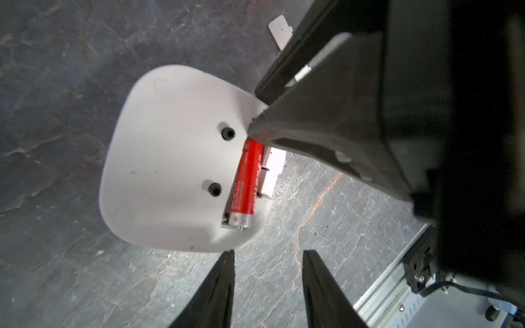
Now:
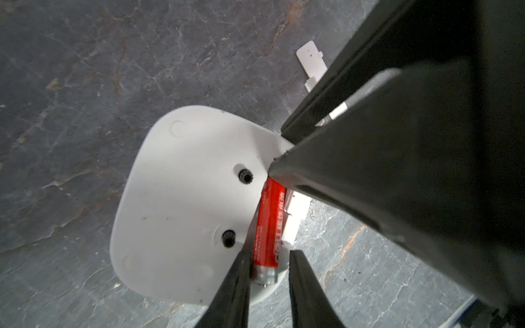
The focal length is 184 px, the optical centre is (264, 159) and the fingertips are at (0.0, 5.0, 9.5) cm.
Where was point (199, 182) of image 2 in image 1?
[185, 138]
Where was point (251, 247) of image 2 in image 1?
[233, 199]
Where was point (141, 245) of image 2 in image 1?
[132, 197]
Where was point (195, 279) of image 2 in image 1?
[185, 229]
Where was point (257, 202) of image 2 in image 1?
[239, 157]
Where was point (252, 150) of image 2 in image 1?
[233, 110]
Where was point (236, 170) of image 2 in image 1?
[220, 128]
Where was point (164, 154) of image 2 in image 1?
[148, 110]
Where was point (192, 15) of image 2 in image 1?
out of view
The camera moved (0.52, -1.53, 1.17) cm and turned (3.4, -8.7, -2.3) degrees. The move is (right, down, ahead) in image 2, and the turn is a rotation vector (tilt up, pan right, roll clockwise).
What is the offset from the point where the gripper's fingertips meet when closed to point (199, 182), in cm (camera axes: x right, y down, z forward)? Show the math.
Match in image 1: (185, 138)
Lens distortion: small, but non-square pixels can throw off triangulation
Depth ≈ 8.4 cm
Right of the camera = (x - centre x) · depth / focal length = (199 - 264) · 8.4 / 184 = -3.0 cm
Down from the camera = (y - centre y) · depth / focal length = (182 - 159) · 8.4 / 184 = 1.1 cm
Offset = (right, down, depth) - fingertips = (-3.0, 1.1, 8.4) - (0.0, 5.0, 9.5) = (-3.0, -3.9, -1.1) cm
Between the fingers? no
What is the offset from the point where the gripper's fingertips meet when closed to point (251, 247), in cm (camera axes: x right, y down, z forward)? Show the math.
Match in image 1: (233, 199)
Lens distortion: small
Without the rotation = (233, 199) rotated by (-3.4, 8.7, 2.3) degrees = (259, 209)
Parallax in y = 209 - 247 = -38 px
Pixels from centre = 209 - 159 = 50 px
Depth = (focal length · move down - pixels from centre · move ahead) / parallax = (184 · (-1.53) - 50 · 1.17) / (-38) = (-281.52 - 58.5) / (-38) = -340.02 / (-38) = 8.9 cm
Right of the camera ≈ -0.6 cm
Down from the camera ≈ 4.0 cm
Offset = (right, down, depth) - fingertips = (-0.6, 4.0, 8.9) - (0.0, 5.0, 9.5) = (-0.6, -1.0, -0.6) cm
Between the fingers? maybe
